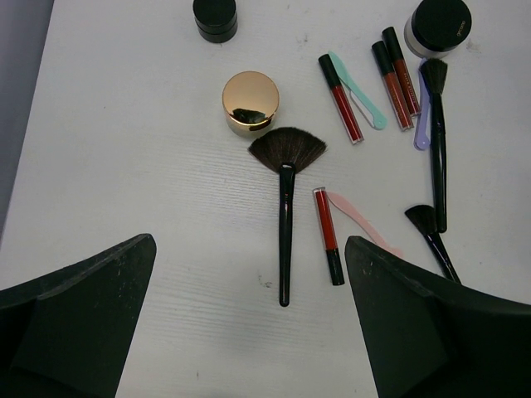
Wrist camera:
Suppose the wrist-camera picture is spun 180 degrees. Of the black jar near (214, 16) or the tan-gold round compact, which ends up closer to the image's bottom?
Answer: the black jar
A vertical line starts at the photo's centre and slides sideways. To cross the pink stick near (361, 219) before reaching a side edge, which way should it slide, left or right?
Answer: right
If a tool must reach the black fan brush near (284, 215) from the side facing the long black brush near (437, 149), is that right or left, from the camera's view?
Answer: right
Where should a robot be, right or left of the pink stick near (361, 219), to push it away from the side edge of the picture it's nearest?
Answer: right
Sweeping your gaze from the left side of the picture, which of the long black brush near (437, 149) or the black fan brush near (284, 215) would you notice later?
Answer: the long black brush
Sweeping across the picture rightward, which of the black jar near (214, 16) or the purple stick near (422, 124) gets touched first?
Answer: the black jar
